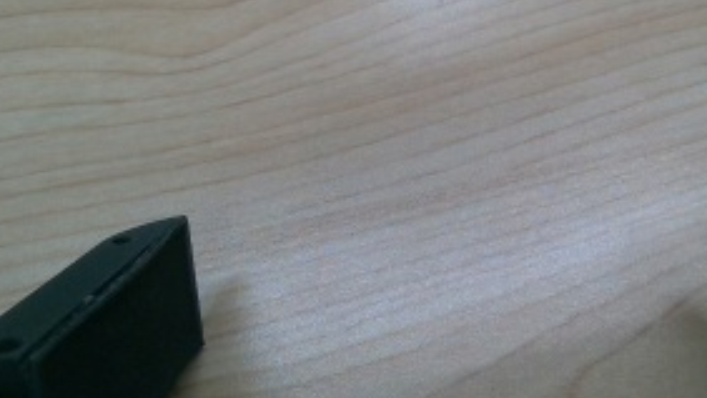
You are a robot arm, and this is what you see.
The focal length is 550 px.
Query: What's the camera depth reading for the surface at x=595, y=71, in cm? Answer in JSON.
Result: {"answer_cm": 11.8}
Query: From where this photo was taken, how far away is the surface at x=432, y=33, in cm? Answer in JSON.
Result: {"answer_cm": 12.7}
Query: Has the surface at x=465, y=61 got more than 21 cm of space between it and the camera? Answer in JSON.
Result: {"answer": false}
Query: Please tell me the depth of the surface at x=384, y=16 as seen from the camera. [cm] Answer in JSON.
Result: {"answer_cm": 13.1}
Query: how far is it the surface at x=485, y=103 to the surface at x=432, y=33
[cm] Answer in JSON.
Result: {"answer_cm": 2.3}
